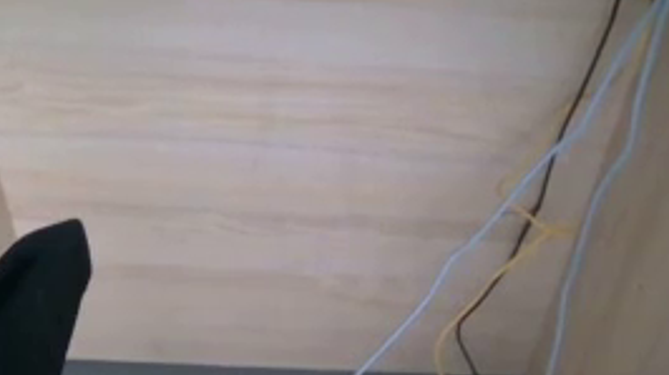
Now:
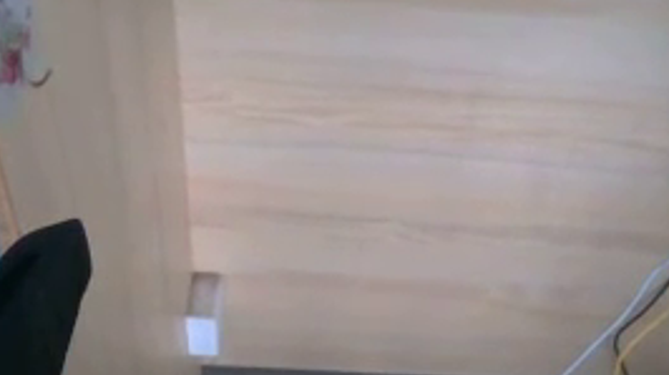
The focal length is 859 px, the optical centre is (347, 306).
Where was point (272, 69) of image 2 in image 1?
[57, 58]
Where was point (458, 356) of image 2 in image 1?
[308, 347]
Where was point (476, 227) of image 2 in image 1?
[296, 217]
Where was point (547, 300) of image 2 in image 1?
[384, 291]
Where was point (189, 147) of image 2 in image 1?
out of view
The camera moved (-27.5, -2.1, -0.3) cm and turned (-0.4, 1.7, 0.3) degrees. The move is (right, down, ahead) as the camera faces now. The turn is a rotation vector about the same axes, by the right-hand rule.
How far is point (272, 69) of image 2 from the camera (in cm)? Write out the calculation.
Same point in image 1: (57, 58)
Lens distortion: small
Corrected for the turn = (57, 58) rotated by (0.4, -1.7, -0.3) degrees = (26, 50)
Disparity in x = 26 − 272 = -246 px
Pixels from centre = 26 − 347 = -321 px
Depth = (focal length × move right − pixels from centre × move ahead) ÷ disparity = (859 × (-27.5) − (-321) × (-0.3)) ÷ (-246) = (-23622.5 − 96.3) ÷ (-246) = -23718.8 ÷ (-246) = 96.4 cm
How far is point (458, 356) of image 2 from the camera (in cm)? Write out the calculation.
Same point in image 1: (308, 347)
Lens distortion: small
Corrected for the turn = (308, 347) rotated by (0.4, -1.7, -0.3) degrees = (283, 341)
Disparity in x = 283 − 458 = -175 px
Pixels from centre = 283 − 347 = -64 px
Depth = (focal length × move right − pixels from centre × move ahead) ÷ disparity = (859 × (-27.5) − (-64) × (-0.3)) ÷ (-175) = (-23622.5 − 19.2) ÷ (-175) = -23641.7 ÷ (-175) = 135.1 cm
